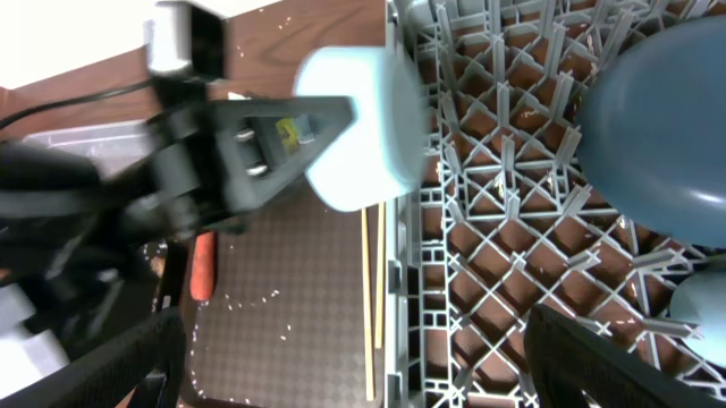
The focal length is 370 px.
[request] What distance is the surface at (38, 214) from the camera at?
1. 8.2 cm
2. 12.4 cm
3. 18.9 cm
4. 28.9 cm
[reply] 3
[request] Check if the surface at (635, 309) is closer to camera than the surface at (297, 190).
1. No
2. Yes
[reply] 2
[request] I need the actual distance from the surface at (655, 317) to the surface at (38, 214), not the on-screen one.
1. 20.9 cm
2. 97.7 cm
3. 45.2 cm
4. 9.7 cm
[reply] 3
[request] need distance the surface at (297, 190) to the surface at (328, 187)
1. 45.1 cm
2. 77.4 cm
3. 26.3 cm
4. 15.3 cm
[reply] 3
